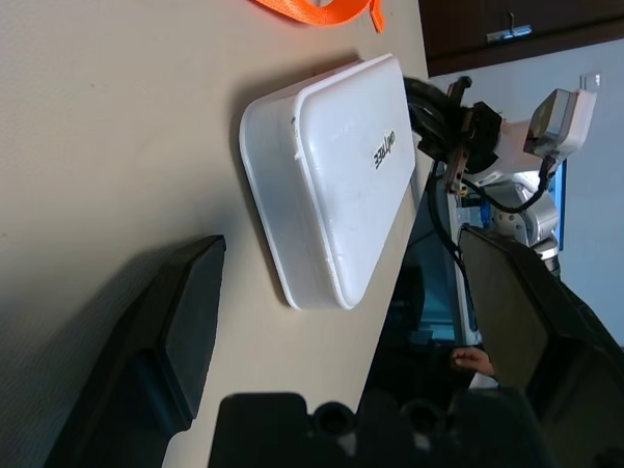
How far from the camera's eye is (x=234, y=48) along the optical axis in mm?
153

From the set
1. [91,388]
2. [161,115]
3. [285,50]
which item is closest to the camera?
[91,388]

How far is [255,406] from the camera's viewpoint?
0.067 m

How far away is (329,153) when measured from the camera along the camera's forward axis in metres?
0.148

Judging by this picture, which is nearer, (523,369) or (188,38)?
(523,369)

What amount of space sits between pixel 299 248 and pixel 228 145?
45 millimetres

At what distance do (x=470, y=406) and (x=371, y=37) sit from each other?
0.341 metres

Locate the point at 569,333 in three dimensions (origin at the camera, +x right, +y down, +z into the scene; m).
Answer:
(0.047, 0.018, 0.074)

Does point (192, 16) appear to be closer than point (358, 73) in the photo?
Yes

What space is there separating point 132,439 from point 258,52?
148mm

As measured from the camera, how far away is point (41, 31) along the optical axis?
0.087 m

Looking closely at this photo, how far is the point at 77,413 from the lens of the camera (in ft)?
0.216

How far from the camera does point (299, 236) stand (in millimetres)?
149

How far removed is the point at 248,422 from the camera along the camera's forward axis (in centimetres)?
6.4

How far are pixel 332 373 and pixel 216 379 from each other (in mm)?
103

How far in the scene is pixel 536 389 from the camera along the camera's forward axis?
8.0 cm

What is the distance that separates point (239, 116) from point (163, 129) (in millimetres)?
41

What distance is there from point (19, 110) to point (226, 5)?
0.310ft

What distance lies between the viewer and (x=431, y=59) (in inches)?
79.29

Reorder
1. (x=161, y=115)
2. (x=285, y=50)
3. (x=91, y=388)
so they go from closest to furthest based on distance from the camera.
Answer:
(x=91, y=388) < (x=161, y=115) < (x=285, y=50)

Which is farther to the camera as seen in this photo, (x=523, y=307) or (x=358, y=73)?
(x=358, y=73)

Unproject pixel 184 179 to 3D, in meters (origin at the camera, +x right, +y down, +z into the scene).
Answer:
(-0.039, -0.017, 0.126)

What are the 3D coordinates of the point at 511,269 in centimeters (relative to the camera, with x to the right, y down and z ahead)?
(4.5, 0.8, 9.3)
